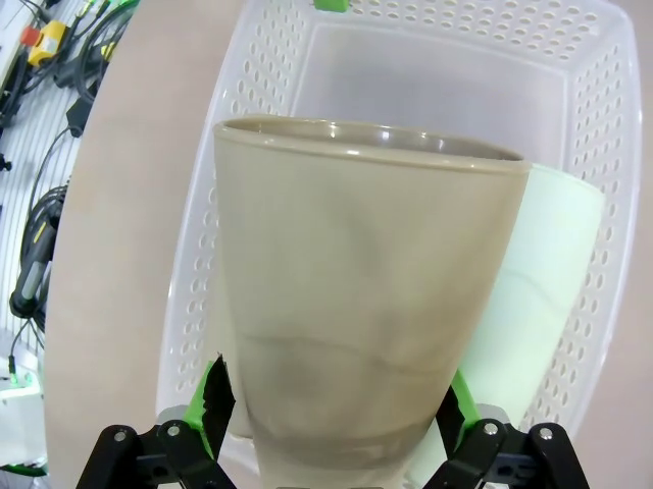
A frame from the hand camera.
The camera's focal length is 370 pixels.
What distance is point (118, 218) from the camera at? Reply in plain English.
Somewhere near 27.6 centimetres.
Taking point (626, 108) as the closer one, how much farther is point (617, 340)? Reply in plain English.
by 6.1 centimetres
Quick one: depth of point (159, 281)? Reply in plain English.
The camera is 26.3 centimetres from point (159, 281).
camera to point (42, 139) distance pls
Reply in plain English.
50.3 centimetres, roughly.
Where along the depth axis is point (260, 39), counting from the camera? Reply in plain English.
18.5 centimetres from the camera.
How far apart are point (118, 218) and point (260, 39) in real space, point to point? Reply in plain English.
I'd say 18.9 centimetres.
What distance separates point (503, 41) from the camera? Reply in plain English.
Approximately 20.1 centimetres.
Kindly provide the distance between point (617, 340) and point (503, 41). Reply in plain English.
It comes to 21.8 centimetres.
